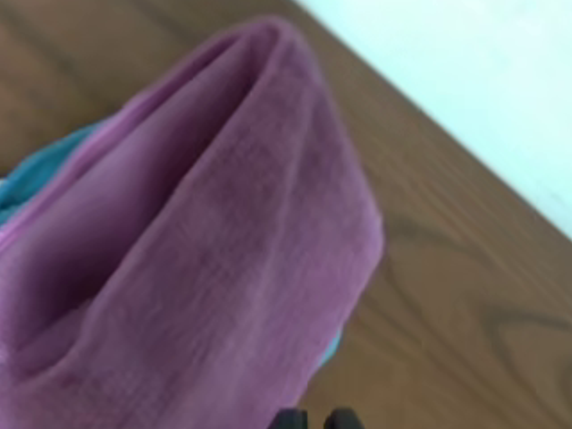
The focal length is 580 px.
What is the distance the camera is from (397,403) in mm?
349

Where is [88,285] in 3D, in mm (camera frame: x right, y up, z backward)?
(-62, -22, -185)

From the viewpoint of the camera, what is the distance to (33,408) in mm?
158

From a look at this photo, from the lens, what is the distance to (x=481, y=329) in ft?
1.304

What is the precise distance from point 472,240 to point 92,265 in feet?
0.966

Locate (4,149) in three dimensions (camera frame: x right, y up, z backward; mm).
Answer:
(-125, 29, -263)

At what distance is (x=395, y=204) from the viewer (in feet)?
1.235

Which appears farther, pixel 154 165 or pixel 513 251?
pixel 513 251

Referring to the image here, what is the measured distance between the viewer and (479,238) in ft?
1.352

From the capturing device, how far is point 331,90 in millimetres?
366

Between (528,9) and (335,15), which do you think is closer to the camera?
(528,9)

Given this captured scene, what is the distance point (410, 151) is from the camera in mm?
392

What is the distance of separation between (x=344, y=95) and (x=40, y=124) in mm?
182

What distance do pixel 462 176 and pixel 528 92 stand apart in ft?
0.238

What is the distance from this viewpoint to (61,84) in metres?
0.281

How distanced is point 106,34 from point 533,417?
376mm

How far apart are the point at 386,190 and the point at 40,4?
0.221 metres

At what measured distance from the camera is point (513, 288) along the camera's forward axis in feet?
1.381

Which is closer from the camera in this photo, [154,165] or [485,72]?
[154,165]

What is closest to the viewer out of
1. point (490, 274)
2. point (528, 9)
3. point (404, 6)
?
point (528, 9)

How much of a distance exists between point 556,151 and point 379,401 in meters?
0.219

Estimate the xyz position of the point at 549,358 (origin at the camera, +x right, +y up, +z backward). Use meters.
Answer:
(0.201, -0.110, -0.429)

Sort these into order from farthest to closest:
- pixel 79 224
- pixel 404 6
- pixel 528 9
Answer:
pixel 404 6 → pixel 528 9 → pixel 79 224
